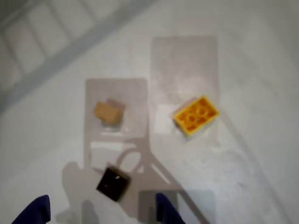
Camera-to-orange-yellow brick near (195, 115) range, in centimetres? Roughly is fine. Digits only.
10
